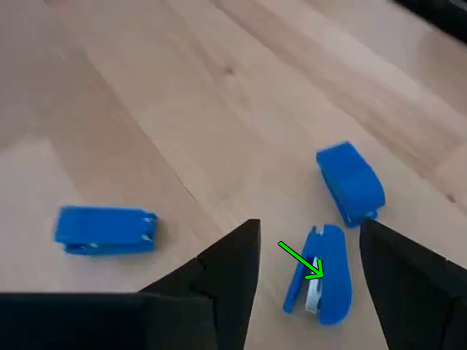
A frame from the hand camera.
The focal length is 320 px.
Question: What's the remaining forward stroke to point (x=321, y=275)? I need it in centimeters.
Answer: 1.1

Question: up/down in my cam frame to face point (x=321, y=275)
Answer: down

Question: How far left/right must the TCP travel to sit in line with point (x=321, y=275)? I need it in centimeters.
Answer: right by 0.7

